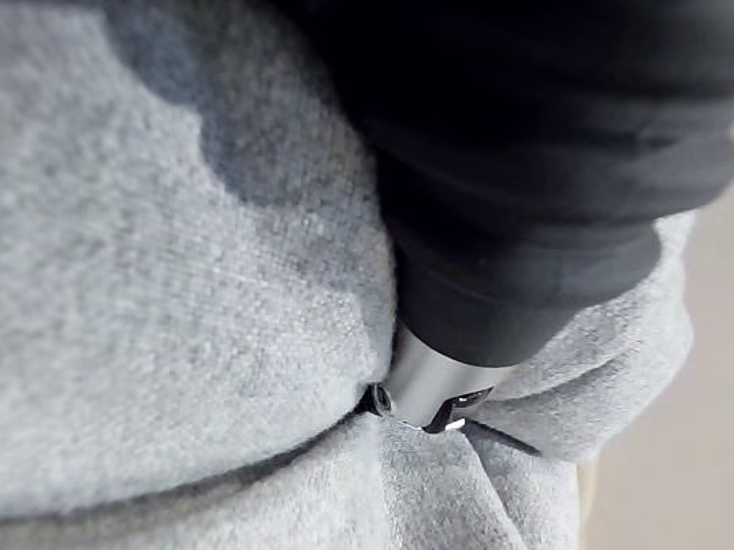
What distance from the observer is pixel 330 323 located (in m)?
0.06

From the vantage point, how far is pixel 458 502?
89 mm

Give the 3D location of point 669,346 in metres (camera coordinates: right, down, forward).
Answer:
(0.063, 0.015, 0.088)

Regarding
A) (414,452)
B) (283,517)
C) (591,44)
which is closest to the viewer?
(591,44)

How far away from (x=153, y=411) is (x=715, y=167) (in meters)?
0.08

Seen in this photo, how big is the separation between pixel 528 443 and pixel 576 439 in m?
0.01

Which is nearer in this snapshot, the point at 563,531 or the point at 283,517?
the point at 283,517

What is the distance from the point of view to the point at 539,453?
0.368ft

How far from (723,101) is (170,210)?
64 millimetres

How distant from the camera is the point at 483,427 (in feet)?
0.38

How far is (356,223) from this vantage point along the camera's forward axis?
0.06 metres

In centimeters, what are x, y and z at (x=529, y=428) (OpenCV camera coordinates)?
(4.2, 4.0, 10.8)

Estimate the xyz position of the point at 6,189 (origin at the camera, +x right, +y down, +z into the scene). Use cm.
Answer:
(-3.6, -0.8, 4.0)

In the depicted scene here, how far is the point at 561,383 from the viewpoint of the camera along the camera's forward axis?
9.7 centimetres

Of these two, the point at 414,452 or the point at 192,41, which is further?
the point at 414,452

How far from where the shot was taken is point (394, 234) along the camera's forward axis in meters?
0.06

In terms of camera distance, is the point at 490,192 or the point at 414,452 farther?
the point at 414,452

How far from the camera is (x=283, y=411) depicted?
0.06 m

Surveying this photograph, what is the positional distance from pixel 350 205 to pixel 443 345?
2.9cm

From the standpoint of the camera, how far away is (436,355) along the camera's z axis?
0.07 metres

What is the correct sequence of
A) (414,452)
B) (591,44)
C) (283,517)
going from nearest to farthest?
(591,44)
(283,517)
(414,452)

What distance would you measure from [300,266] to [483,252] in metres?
0.03

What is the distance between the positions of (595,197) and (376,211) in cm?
2.9
